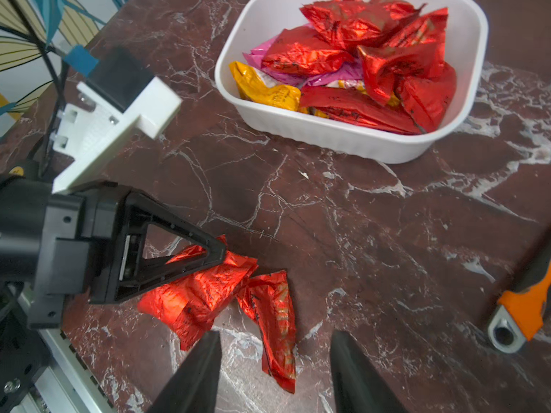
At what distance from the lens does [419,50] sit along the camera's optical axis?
215 mm

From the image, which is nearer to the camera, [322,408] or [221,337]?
[322,408]

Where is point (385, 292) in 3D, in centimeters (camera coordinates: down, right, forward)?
(7.5, 10.3, 22.9)

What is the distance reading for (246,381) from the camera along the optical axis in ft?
0.75

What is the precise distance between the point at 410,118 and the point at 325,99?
0.09 metres

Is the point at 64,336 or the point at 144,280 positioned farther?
the point at 64,336

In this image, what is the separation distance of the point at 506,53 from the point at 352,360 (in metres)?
0.37

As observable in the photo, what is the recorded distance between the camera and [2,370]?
0.27 m

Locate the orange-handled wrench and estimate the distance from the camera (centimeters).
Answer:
[547, 275], 19.8 centimeters

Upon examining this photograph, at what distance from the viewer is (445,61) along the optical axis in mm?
260

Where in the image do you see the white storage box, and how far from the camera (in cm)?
[345,140], 23.8 cm

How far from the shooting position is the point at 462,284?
0.22m

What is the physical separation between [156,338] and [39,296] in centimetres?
16.7

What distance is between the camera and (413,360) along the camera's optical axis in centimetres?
21.0

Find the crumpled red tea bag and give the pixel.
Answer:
[202,298]

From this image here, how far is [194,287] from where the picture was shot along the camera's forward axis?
191 millimetres

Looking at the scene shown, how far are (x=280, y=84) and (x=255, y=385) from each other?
0.29 metres

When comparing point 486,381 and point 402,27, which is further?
point 402,27

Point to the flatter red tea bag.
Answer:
(273,320)

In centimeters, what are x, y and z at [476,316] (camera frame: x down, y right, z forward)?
(8.8, 17.2, 21.1)

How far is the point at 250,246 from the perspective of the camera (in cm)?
26.6
